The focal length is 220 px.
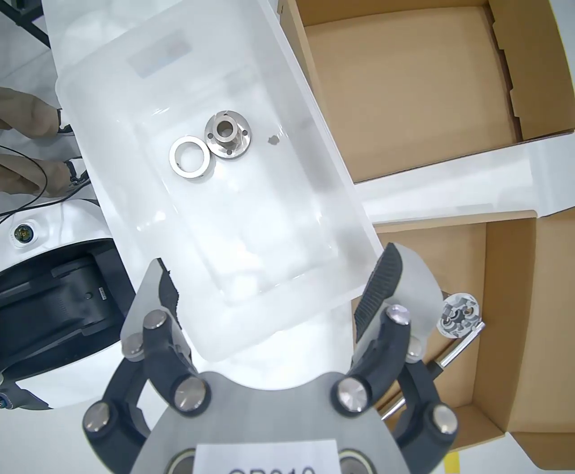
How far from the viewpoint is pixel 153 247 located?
11.33 inches

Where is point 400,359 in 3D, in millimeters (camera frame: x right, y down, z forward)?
(37, 39, 66)

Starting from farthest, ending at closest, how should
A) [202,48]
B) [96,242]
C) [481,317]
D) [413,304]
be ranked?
[96,242]
[481,317]
[202,48]
[413,304]

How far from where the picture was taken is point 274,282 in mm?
296

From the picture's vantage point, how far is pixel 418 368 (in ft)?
0.251

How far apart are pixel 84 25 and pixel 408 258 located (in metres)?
0.466

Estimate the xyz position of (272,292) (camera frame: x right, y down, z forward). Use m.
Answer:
(-0.014, 0.079, 0.295)

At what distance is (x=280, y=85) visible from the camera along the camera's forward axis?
0.838 ft

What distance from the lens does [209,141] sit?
0.270 m

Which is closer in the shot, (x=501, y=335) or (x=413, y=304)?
(x=413, y=304)

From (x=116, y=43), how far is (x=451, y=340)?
60.9cm

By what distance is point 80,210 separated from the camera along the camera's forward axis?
575mm

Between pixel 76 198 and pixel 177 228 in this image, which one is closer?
pixel 177 228

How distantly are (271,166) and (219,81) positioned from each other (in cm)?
12.7

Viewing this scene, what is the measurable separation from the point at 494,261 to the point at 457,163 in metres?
0.144

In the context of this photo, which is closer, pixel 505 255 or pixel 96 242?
pixel 505 255

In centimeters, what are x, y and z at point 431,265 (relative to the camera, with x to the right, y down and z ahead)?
(21.0, 4.2, 29.7)

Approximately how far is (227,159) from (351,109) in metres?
0.174

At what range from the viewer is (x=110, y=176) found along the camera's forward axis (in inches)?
10.79

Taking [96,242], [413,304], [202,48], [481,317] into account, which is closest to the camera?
[413,304]

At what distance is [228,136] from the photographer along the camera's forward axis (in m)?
0.264

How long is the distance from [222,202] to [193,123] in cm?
10.8

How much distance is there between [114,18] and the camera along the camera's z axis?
25.0cm
